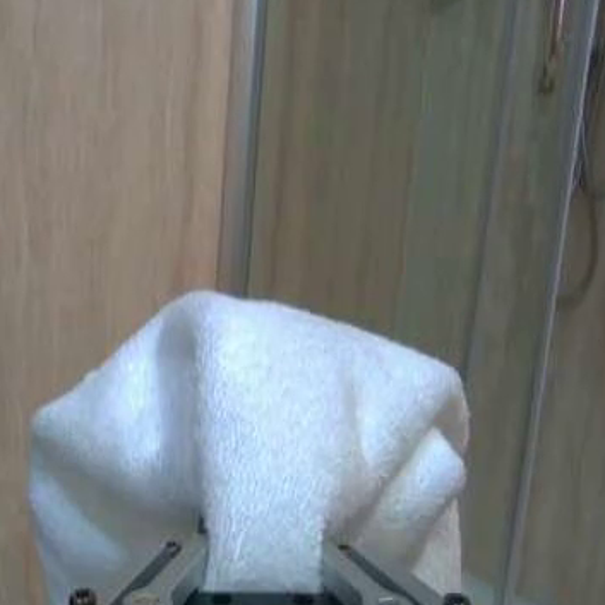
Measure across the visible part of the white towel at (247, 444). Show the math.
True size ≈ 19.0 cm
Endpoints: (33, 454), (466, 435)
Size in the image = √((466 - 33)² + (454 - 435)²) = 433 px
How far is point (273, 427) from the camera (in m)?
0.176
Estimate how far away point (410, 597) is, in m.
0.133
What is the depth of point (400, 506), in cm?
19.7
